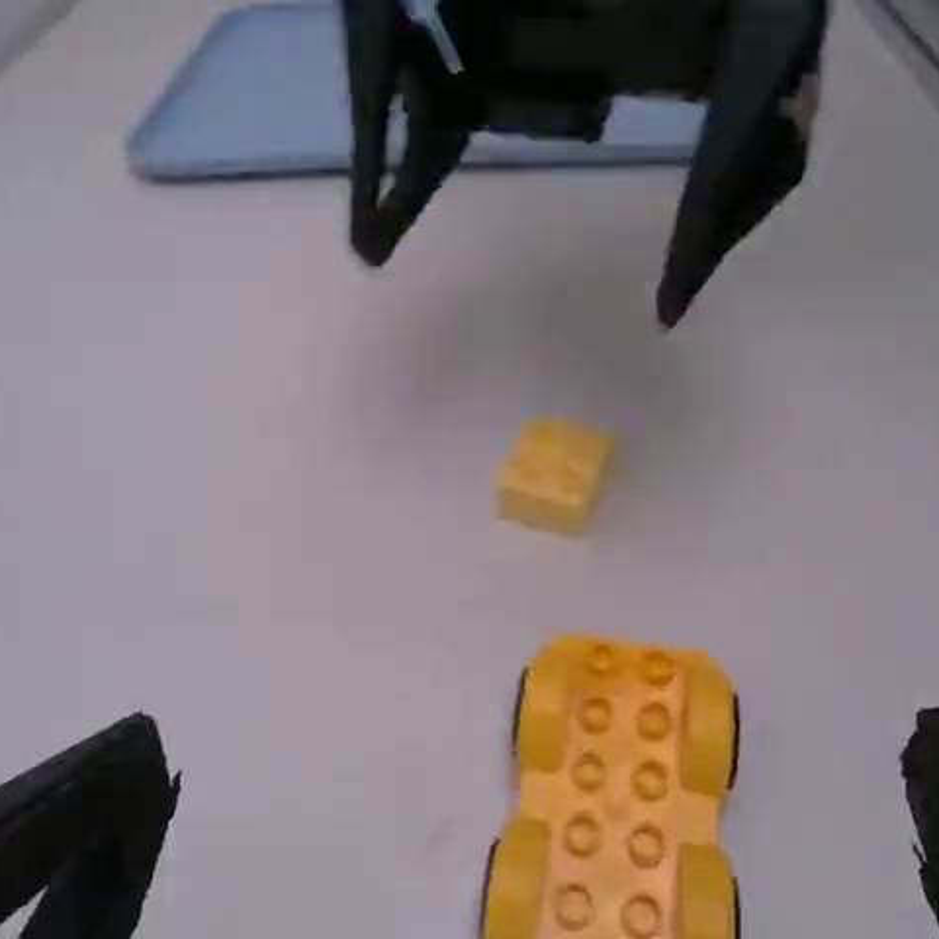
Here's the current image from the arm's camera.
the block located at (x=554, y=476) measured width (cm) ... 3.6
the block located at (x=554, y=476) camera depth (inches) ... 10.7
